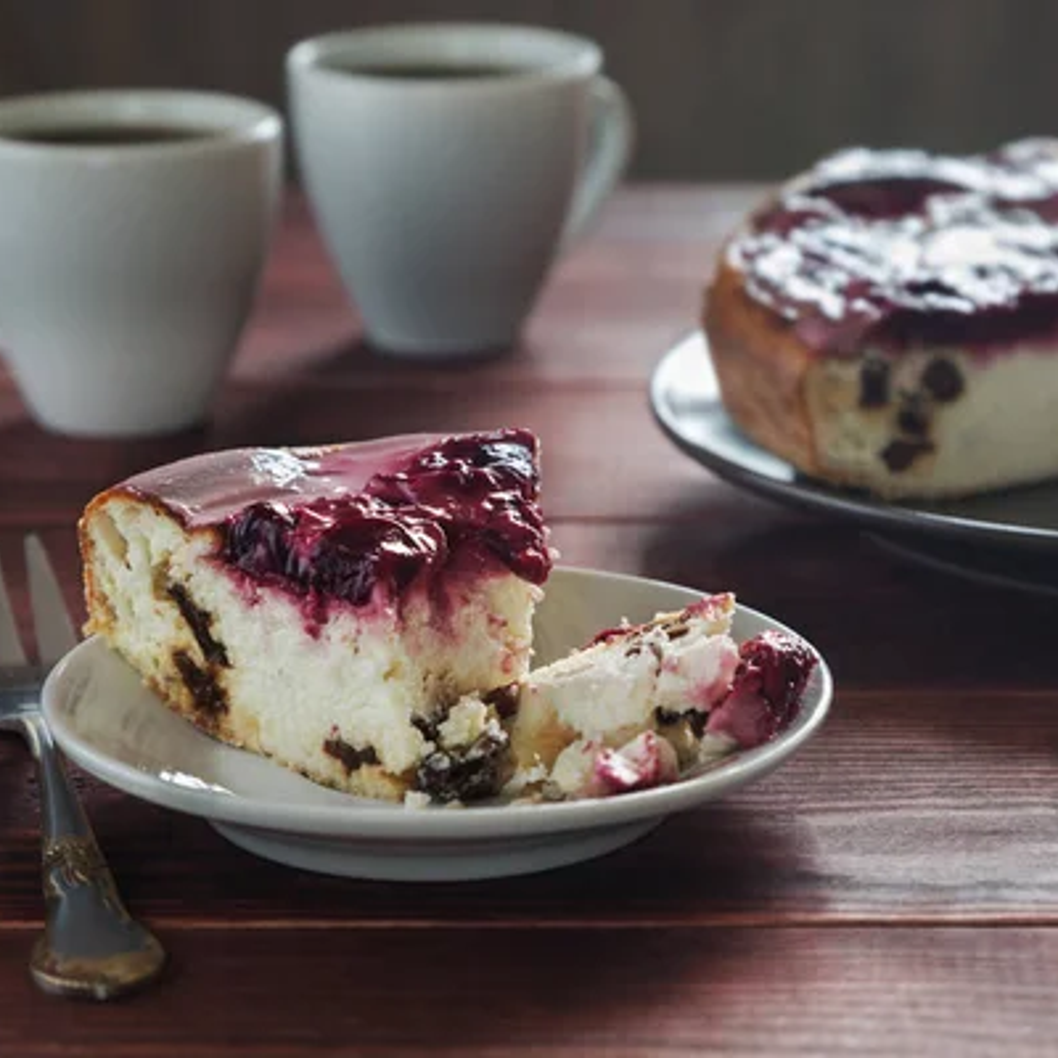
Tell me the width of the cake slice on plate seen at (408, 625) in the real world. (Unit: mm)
~70 millimeters
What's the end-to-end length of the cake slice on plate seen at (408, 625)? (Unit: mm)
~136 millimeters
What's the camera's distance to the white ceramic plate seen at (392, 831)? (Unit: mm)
~602 millimeters
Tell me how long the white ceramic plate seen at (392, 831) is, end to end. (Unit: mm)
~137 millimeters
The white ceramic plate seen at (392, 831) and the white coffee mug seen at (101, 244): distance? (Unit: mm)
~347 millimeters
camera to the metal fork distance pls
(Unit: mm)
~639 millimeters
